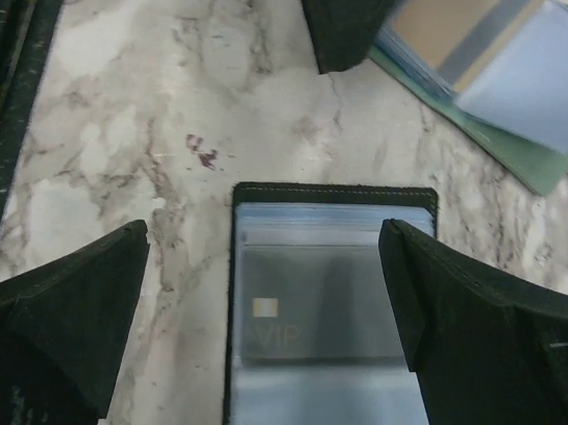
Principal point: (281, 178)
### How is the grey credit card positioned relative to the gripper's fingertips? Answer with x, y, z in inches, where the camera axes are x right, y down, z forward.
(0.8, 1.5, 1.5)

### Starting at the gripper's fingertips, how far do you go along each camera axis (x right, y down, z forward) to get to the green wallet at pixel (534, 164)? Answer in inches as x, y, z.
(5.5, -1.1, 2.6)

